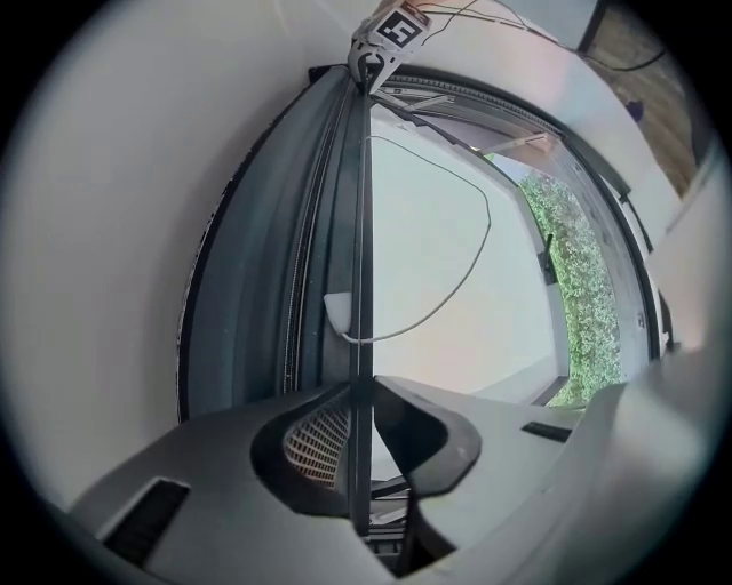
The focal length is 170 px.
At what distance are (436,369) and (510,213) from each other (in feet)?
2.14

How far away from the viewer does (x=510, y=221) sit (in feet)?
1.55

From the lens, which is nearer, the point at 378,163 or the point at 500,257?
the point at 378,163

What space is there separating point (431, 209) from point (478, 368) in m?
0.32

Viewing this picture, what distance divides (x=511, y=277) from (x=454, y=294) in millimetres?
248

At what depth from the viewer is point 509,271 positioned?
377mm

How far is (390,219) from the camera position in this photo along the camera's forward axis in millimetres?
284

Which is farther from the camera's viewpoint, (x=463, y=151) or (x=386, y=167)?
(x=463, y=151)

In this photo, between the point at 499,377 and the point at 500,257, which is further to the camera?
the point at 500,257

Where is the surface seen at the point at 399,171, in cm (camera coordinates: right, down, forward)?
(7.3, -26.6, 33.5)

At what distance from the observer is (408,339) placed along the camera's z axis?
220 mm

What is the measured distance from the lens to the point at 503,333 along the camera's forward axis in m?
0.31

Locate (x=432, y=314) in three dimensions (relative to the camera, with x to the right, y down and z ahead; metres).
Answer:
(0.102, 0.036, 0.254)

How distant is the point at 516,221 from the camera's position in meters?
0.50

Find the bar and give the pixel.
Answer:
(361, 227)

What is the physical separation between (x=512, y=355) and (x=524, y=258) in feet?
1.12

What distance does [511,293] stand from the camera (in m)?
0.35

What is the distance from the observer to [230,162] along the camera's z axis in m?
0.15
